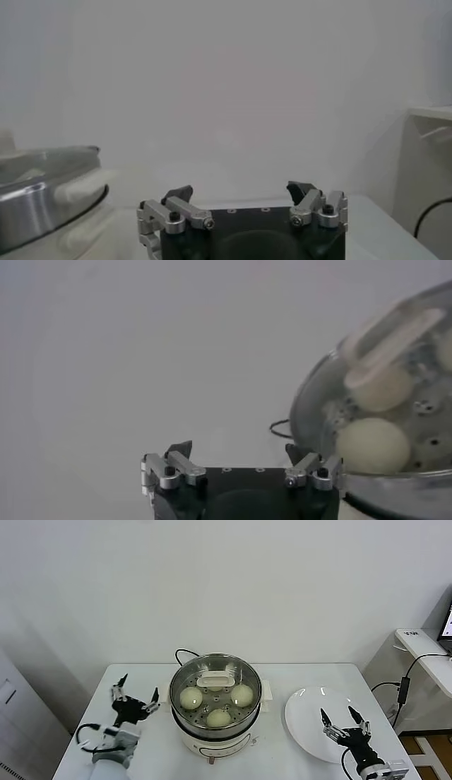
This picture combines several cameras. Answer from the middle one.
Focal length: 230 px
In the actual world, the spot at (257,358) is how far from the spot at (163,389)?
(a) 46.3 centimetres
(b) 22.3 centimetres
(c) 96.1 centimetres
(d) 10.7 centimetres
b
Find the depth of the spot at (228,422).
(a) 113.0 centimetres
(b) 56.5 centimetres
b
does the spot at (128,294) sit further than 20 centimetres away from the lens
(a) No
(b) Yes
b
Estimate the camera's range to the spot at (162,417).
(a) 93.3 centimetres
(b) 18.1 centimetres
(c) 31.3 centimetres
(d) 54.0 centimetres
d
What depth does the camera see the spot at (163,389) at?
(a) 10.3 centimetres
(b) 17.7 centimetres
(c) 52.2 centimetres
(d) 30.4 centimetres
c
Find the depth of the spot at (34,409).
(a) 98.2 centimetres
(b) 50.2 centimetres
b
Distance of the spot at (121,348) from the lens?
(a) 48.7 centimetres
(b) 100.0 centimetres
a
